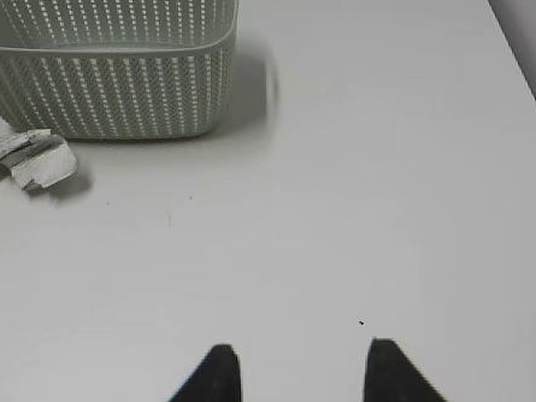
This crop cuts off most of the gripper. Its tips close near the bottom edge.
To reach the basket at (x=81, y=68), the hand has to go left.
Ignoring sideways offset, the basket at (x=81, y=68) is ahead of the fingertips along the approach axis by 340 mm.
